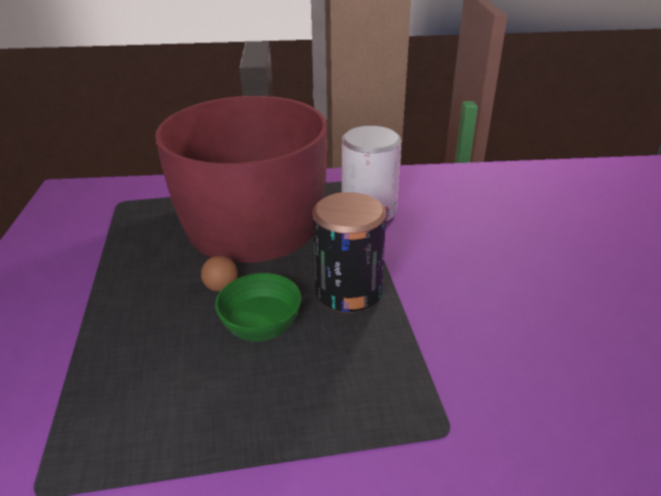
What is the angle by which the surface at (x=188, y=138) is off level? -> Approximately 88°.
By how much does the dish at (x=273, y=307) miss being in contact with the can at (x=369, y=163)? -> Approximately 16.4 centimetres.
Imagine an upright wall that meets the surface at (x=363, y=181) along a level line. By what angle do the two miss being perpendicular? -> Approximately 90°.
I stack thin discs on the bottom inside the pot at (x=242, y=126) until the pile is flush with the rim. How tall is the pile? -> Approximately 13.4 centimetres.
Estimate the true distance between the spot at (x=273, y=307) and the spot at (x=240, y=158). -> Approximately 26.9 centimetres.
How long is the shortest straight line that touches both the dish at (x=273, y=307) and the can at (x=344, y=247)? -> Approximately 2.1 centimetres.
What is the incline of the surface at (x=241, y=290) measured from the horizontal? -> Approximately 68°.
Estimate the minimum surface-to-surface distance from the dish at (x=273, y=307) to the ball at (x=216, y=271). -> Approximately 0.8 centimetres.
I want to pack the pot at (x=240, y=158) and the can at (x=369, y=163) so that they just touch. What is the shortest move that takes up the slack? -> Approximately 2.0 centimetres.
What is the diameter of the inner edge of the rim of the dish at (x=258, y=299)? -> Approximately 8.3 centimetres.
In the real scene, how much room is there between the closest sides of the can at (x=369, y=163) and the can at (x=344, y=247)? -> Approximately 9.9 centimetres.
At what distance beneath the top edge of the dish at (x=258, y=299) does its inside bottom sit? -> Approximately 2.4 centimetres.
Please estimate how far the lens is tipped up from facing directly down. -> Approximately 54°.
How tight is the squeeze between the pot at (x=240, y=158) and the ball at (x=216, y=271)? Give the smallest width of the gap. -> Approximately 2.2 centimetres.
